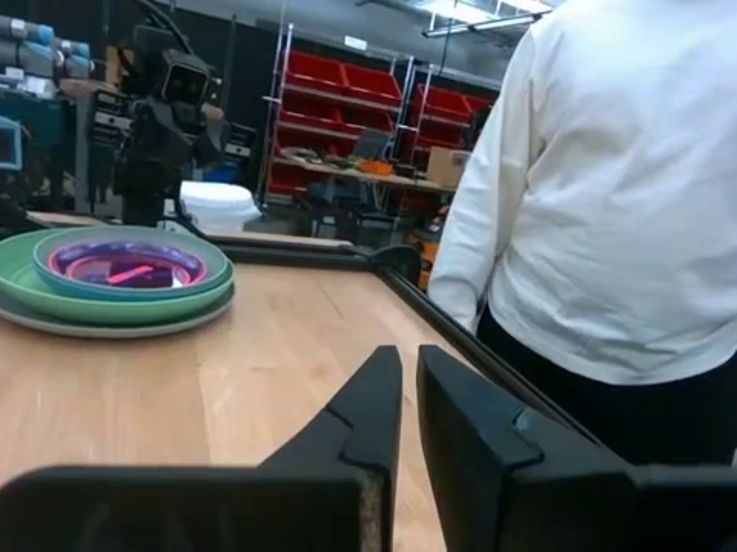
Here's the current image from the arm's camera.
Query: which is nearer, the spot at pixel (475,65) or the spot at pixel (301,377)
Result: The spot at pixel (301,377).
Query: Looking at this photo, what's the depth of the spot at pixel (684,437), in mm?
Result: 595 mm.
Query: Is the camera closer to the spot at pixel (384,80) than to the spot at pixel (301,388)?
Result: No.
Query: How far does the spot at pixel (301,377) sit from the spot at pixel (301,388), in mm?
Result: 18 mm.
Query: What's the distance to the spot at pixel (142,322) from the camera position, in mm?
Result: 459 mm.
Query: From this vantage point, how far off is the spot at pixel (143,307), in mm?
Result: 453 mm.
